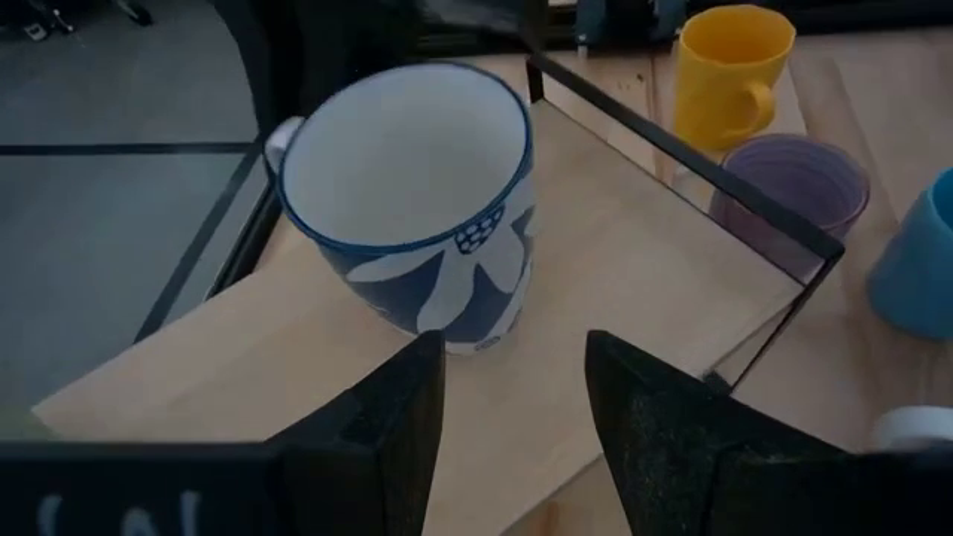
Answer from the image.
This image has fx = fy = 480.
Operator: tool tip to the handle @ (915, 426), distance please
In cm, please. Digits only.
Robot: 23.9
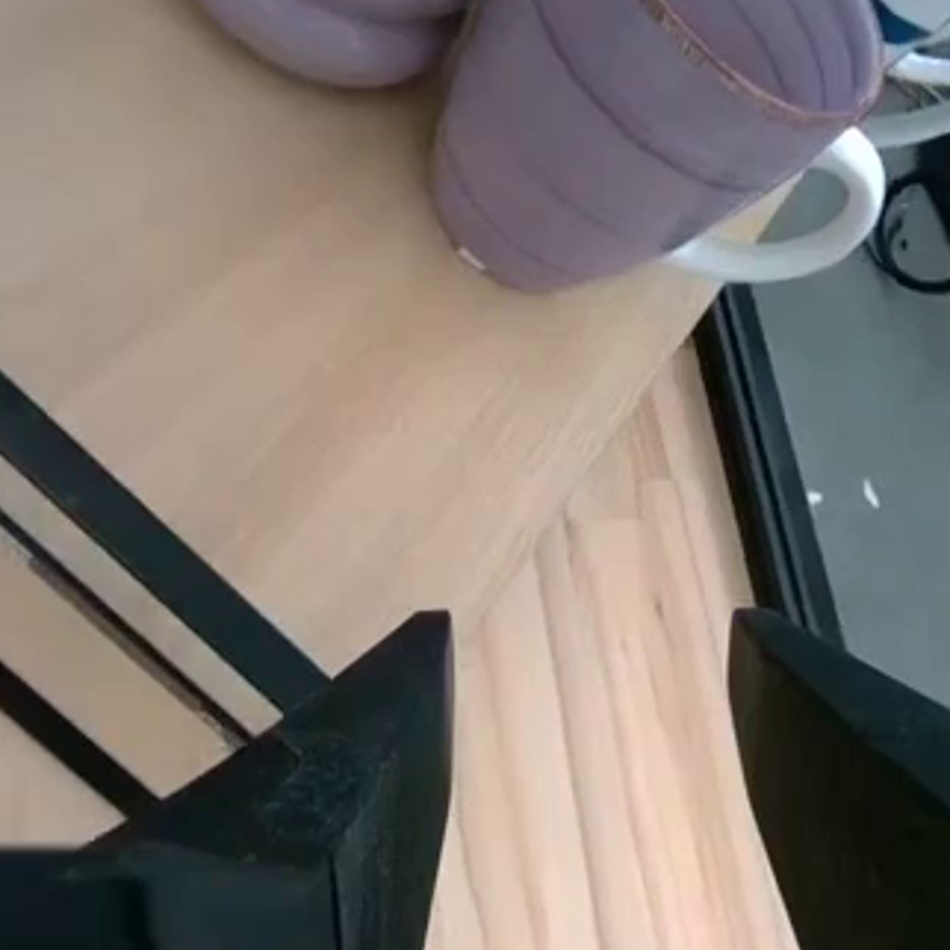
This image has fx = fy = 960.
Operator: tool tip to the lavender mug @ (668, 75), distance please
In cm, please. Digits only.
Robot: 13.6
